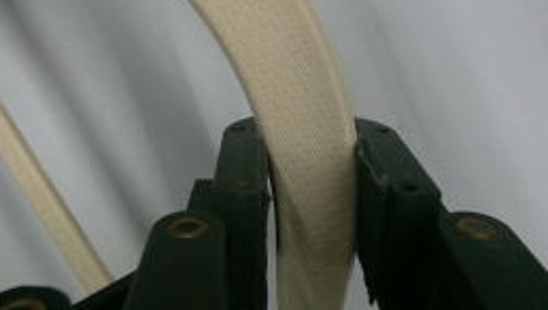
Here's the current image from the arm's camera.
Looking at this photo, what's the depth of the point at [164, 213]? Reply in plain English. Close to 132 millimeters.
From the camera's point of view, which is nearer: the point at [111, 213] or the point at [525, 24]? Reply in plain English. The point at [111, 213] is in front.
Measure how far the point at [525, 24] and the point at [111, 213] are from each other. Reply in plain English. It's about 148 millimeters.
